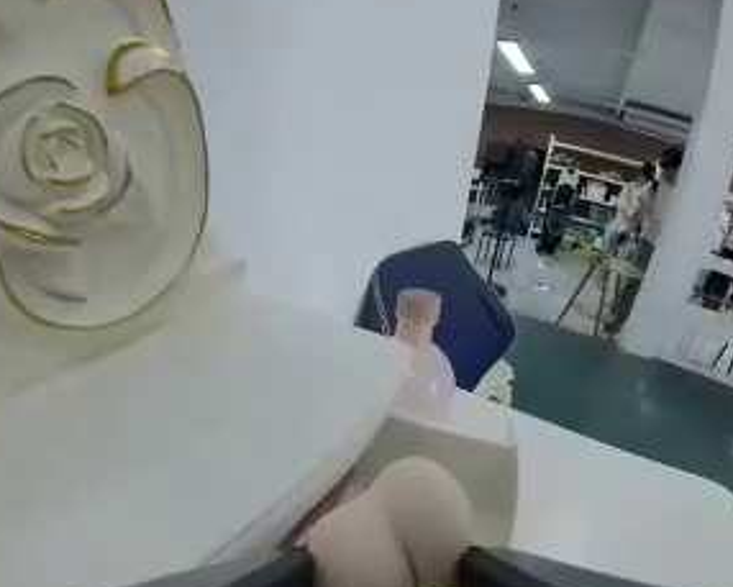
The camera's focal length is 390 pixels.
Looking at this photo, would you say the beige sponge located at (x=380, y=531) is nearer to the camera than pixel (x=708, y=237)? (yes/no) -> yes
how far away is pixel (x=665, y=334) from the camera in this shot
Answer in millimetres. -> approximately 2076 millimetres
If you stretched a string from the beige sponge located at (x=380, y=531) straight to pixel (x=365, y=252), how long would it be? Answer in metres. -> approximately 0.422 metres
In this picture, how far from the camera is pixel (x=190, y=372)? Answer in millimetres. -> approximately 173 millimetres
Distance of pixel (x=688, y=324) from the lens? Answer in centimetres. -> approximately 206.2 centimetres
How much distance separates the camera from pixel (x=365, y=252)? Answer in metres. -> approximately 0.488 metres
